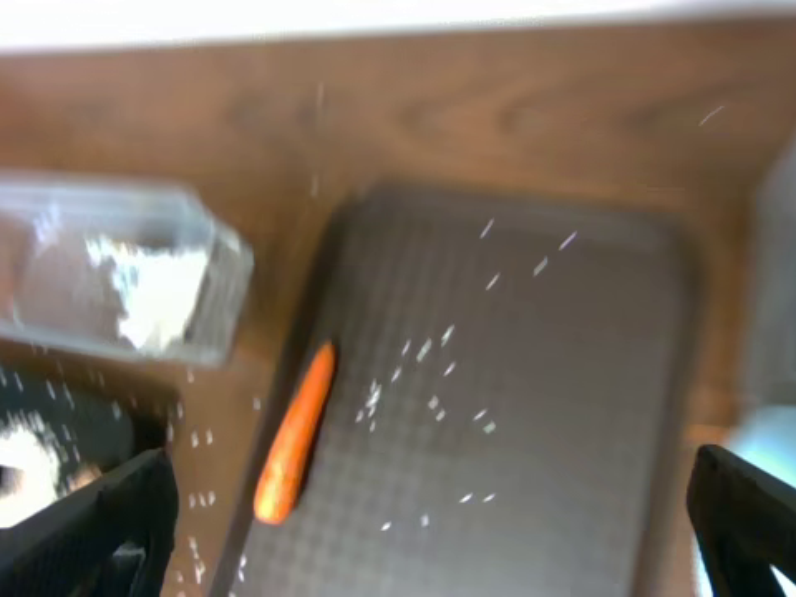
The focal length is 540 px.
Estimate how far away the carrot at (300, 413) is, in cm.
39.4
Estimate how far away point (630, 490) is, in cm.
34.9
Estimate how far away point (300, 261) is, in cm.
48.0
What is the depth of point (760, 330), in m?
0.33
